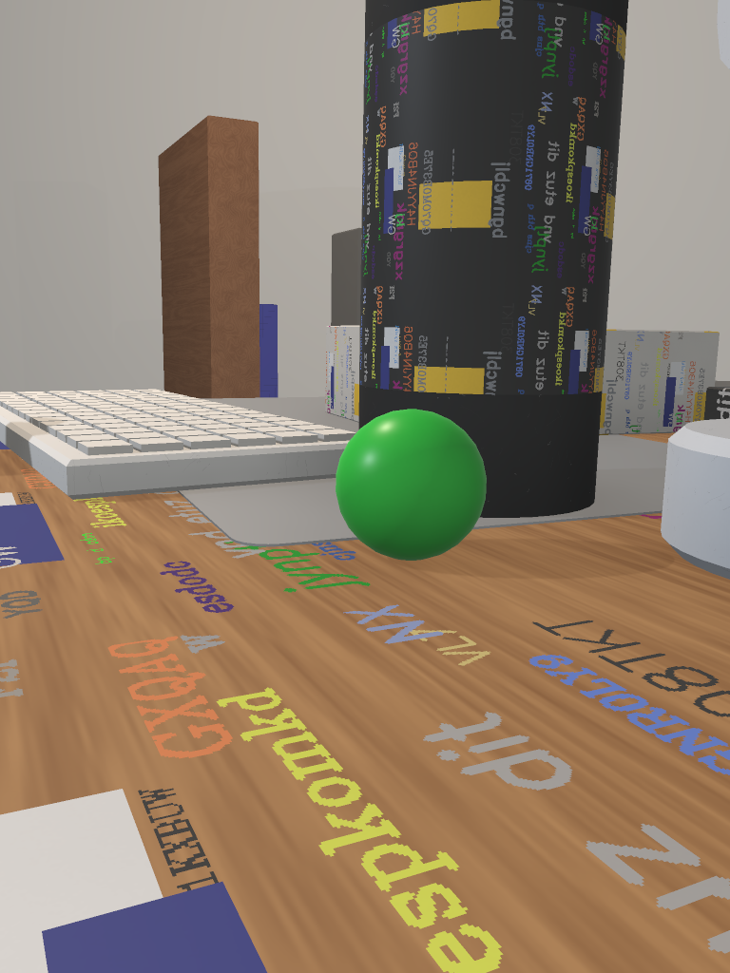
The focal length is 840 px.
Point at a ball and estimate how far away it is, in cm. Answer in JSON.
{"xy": [411, 485], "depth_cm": 20.2}
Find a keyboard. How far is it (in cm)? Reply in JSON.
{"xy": [157, 455], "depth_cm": 30.3}
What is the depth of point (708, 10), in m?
3.314
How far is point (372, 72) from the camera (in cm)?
27.6
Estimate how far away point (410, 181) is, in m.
0.264
